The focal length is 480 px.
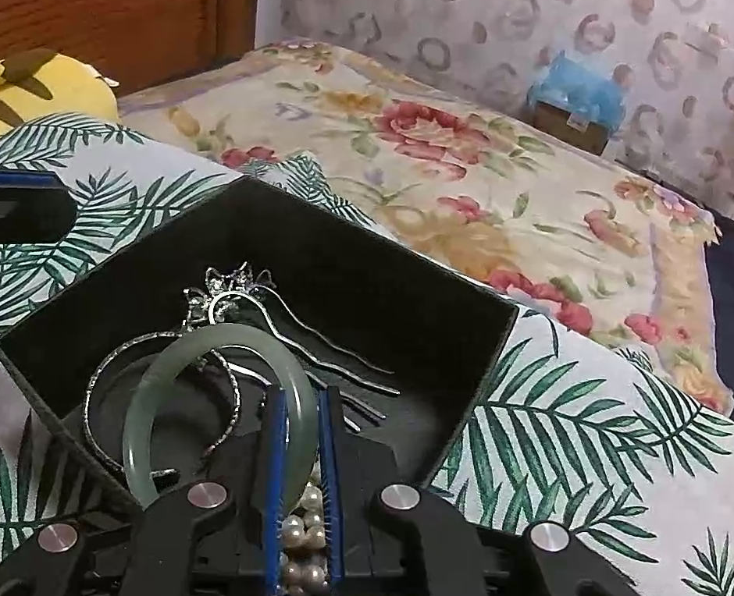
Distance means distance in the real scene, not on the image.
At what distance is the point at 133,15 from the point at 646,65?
69.07 inches

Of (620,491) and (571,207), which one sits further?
(571,207)

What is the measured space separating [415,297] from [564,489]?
10.3 centimetres

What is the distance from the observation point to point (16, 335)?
0.401 feet

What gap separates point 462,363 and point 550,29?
1.886 meters

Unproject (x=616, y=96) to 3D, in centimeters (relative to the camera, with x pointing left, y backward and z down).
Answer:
(-99.0, -156.4, -75.6)

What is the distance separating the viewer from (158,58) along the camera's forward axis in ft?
3.269

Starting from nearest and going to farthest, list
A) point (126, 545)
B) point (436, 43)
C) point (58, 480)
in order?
point (126, 545)
point (58, 480)
point (436, 43)

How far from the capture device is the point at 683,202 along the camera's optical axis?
107.3cm

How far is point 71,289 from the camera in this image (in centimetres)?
13.7

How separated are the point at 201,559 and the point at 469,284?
0.422 ft

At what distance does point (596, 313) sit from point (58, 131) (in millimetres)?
737

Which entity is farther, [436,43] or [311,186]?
[436,43]

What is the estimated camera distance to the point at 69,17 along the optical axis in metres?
0.706

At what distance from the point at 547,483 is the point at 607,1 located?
6.266 feet

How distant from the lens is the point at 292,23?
196.9cm

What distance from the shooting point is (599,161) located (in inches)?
44.10

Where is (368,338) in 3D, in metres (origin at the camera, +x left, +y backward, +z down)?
(-0.001, -0.202, 0.017)

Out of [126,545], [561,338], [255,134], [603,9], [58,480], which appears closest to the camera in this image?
[126,545]

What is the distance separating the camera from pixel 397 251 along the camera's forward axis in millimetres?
176

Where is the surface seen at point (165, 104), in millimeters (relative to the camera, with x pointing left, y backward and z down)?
(379, -810, -372)

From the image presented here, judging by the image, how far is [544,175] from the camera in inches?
40.09

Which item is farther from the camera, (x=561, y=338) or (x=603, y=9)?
(x=603, y=9)
